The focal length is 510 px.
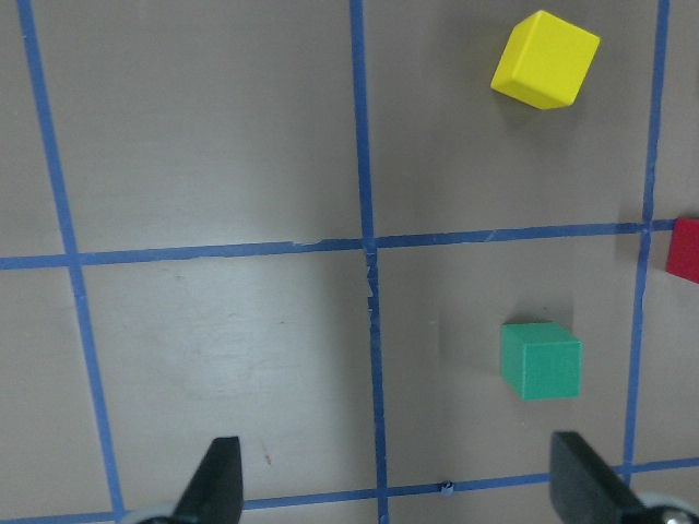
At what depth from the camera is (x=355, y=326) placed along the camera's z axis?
0.471 m

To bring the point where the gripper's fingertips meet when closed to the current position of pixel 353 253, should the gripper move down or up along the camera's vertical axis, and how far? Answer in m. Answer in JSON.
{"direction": "up", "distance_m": 0.065}

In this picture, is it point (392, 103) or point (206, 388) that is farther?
point (206, 388)

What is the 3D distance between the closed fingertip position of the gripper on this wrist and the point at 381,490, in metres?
0.381

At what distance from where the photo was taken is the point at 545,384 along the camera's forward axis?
44.3 centimetres

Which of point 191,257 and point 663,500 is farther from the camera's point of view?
point 663,500

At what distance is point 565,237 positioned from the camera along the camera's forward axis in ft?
1.540

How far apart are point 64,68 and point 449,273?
0.372 metres

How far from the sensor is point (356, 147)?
442 millimetres

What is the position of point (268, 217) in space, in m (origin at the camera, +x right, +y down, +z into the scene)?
(-0.076, -0.038, 0.448)

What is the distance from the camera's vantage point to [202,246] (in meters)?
0.448

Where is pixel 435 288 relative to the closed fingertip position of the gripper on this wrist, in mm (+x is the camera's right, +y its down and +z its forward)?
(63, -33, 309)

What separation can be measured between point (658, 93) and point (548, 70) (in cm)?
13.2

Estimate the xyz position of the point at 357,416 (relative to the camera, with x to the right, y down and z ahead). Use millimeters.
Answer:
(3, 150, 486)

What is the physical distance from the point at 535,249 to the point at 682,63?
20.8cm

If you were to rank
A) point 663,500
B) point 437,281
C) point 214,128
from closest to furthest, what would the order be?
point 214,128 → point 437,281 → point 663,500

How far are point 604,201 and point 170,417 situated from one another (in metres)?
0.450

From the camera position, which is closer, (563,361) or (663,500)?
(563,361)

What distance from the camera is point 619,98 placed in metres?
0.451

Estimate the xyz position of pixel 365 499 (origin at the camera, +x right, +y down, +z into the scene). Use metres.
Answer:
(0.011, 0.237, 0.502)

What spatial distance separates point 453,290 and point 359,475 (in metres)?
0.204

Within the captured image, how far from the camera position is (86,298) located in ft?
1.470

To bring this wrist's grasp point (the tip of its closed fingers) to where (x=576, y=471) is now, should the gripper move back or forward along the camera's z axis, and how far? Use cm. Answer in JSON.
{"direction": "back", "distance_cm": 3.3}

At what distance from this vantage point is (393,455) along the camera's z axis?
19.51 inches

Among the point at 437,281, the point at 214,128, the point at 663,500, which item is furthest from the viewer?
the point at 663,500

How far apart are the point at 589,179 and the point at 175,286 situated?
387 mm

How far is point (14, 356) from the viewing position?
0.452 meters
